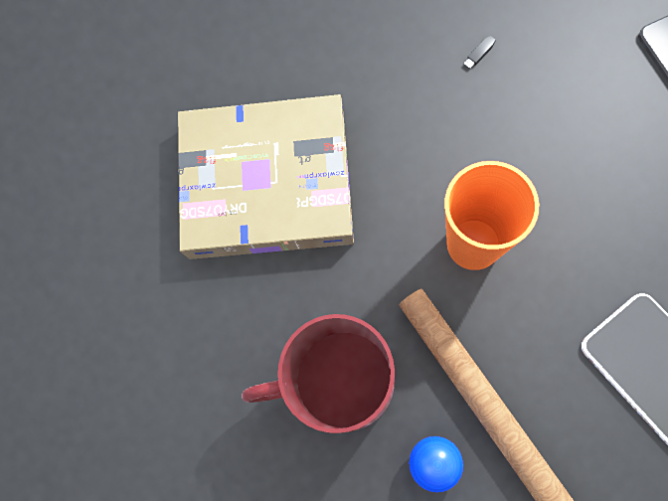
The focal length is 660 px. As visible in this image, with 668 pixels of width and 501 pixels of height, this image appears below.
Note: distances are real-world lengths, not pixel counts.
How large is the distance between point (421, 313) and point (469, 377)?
0.065 meters

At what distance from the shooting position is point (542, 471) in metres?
0.521

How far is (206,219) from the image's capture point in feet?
1.942

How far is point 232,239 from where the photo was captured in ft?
1.920

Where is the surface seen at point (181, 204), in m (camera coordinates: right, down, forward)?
(-0.138, -0.042, 0.598)

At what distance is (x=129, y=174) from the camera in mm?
645

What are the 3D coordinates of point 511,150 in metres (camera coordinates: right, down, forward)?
(0.165, -0.093, 0.617)

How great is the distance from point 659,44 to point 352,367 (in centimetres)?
41.7

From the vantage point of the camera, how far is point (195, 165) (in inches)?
23.87

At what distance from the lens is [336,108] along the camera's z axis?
23.95 inches

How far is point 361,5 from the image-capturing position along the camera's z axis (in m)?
0.670

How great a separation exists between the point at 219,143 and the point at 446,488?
1.170 ft

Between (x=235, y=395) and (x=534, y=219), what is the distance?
0.966 ft

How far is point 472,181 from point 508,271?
11.0cm

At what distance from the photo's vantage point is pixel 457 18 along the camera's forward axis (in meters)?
0.657

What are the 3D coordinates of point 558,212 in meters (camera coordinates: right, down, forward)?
(0.203, -0.035, 0.598)

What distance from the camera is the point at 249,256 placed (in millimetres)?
613
